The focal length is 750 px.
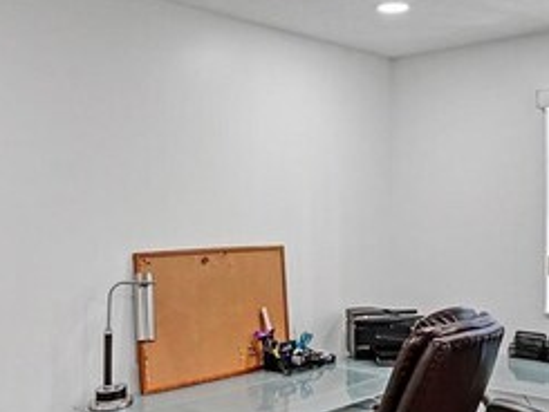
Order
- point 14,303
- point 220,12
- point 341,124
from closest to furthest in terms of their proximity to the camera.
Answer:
point 14,303 → point 220,12 → point 341,124

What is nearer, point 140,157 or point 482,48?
point 140,157

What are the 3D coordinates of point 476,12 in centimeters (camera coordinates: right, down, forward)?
(92, -87, 338)

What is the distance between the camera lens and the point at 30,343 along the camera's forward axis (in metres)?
2.80

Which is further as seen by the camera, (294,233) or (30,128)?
(294,233)

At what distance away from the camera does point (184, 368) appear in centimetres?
322

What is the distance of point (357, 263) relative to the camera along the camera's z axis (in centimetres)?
422

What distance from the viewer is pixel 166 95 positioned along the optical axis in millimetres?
3290

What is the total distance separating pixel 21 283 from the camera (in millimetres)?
2778

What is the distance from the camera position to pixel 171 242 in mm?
3281

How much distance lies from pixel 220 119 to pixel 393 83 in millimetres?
1373

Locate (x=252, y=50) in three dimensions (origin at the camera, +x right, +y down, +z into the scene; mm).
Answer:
(-103, -750, 3660)

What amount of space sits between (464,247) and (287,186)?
1.06 m

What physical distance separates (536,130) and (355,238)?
1133 millimetres

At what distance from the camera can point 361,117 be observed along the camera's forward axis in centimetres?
427

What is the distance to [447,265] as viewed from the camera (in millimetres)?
4138

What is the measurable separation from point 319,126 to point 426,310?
1.23m

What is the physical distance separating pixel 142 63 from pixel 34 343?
1.23m

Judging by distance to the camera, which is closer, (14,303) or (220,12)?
(14,303)

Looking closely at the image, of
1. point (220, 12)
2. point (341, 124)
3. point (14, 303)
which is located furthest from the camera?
point (341, 124)

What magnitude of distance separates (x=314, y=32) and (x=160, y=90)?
969 millimetres

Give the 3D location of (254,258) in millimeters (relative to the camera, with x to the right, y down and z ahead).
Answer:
(-93, 257, 3590)

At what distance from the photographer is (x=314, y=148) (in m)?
3.98
